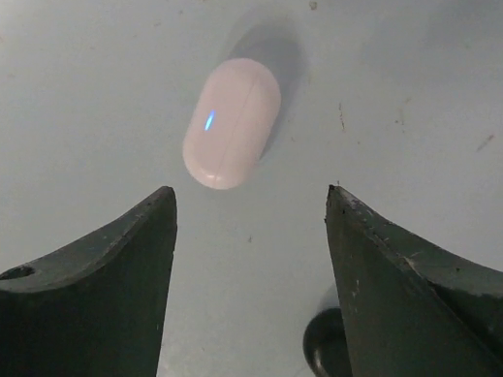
The white oval plastic charging case: how long?
Looks like 0.070 m.
How far is the white oval plastic charging case from where the picture was taken?
Approximately 0.217 m.
What's the actual width across the white oval plastic charging case?
0.041 m wide.
